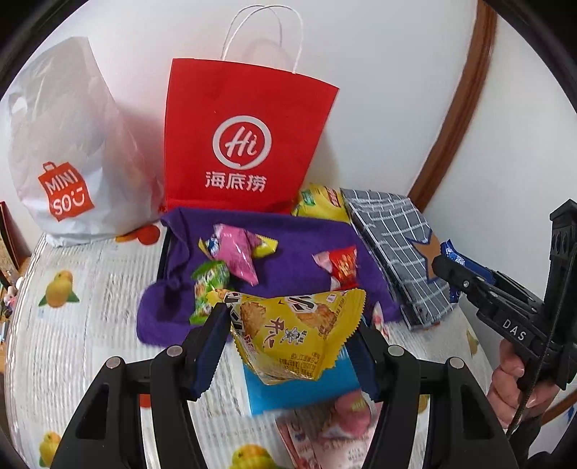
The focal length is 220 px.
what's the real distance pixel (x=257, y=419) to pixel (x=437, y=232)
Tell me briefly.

roughly 69.8 cm

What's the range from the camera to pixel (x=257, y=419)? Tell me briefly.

About 18.6 cm.

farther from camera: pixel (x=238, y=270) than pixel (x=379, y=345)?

yes

